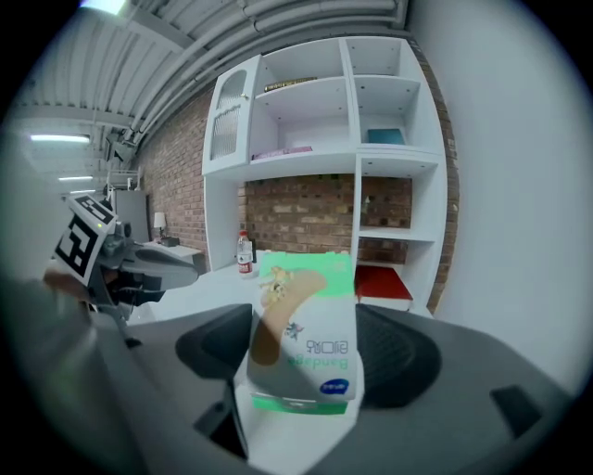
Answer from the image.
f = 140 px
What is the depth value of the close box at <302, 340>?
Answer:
Close to 7.2 centimeters.
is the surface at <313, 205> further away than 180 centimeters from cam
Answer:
nope
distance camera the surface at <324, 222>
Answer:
Depth: 75.9 centimeters.
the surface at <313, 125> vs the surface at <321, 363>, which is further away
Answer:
The surface at <313, 125> is more distant.
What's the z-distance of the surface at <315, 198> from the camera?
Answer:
Around 75.5 centimeters.
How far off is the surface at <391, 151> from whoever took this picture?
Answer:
It's roughly 34.1 centimeters from the lens.
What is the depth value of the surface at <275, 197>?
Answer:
Around 83.4 centimeters.
